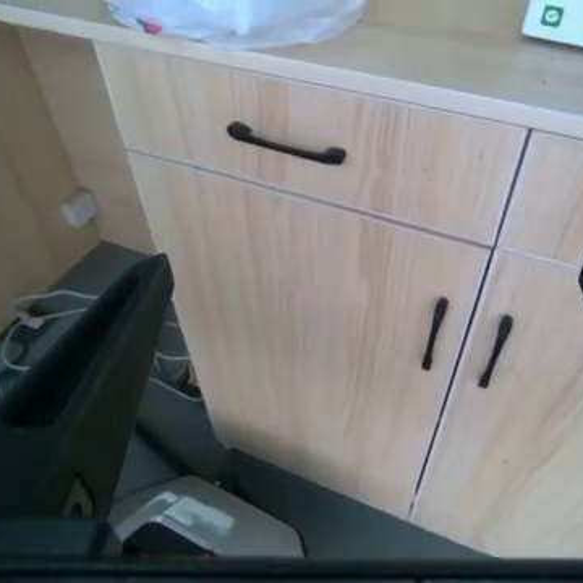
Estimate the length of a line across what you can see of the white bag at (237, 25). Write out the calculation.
Physical size ~ 19.0 cm
Endpoints: (125, 25), (352, 25)
Size in pixels = 352 - 125 = 227 px
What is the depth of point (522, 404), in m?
0.612
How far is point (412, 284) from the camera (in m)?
0.551
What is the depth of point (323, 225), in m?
0.544
